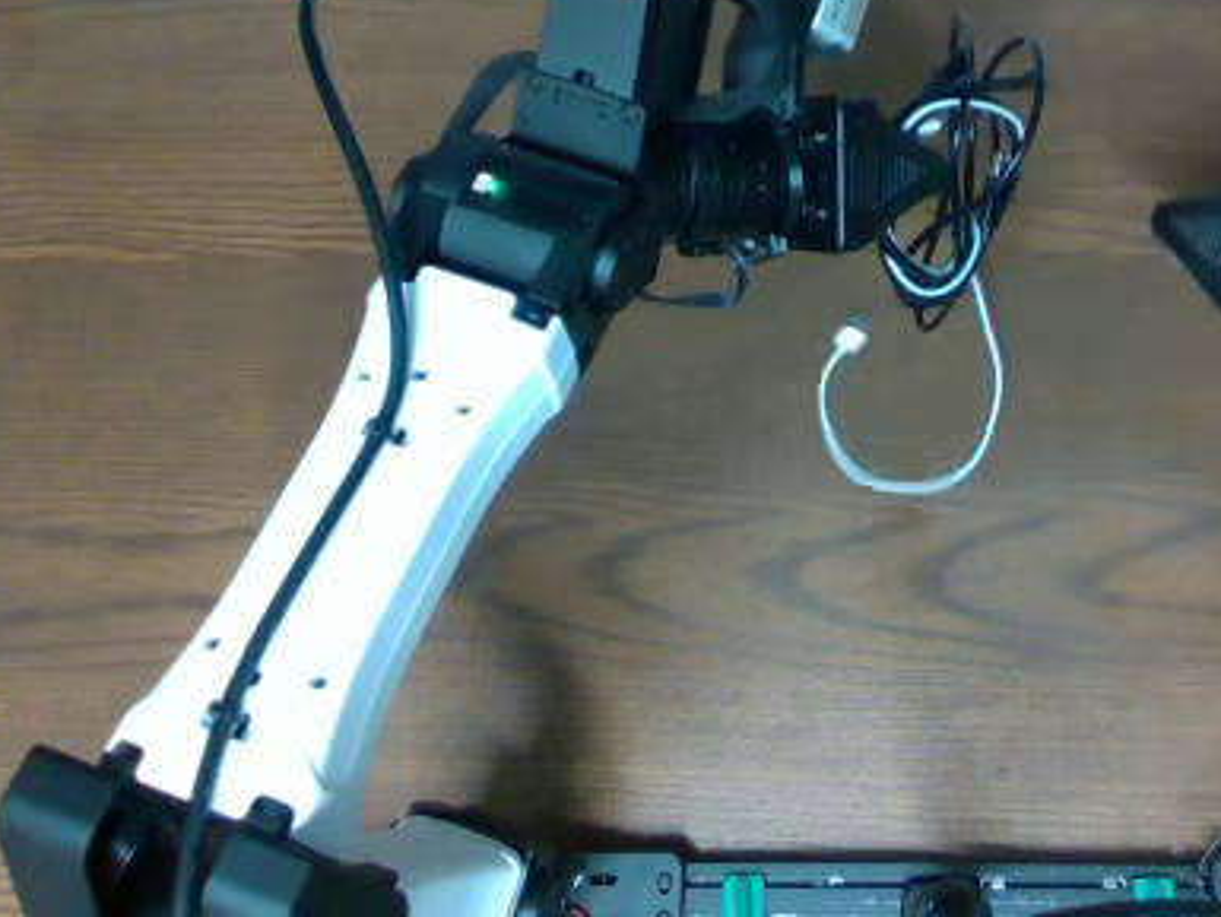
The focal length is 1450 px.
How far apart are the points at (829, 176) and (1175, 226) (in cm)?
24.2
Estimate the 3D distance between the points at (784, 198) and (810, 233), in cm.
2.0
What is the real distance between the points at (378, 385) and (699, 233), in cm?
16.9
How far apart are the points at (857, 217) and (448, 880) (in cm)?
32.5
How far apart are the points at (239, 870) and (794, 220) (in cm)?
33.0
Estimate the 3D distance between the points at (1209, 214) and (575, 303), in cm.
38.0
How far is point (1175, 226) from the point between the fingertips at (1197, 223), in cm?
4.4
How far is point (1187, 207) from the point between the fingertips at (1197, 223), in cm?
4.6
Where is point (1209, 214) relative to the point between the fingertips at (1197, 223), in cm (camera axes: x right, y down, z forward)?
-0.8, 0.0, -5.6
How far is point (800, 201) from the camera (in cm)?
60.8
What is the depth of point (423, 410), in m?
0.455
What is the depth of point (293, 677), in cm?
41.9
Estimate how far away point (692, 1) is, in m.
0.530
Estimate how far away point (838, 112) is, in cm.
58.9
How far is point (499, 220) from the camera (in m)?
0.485
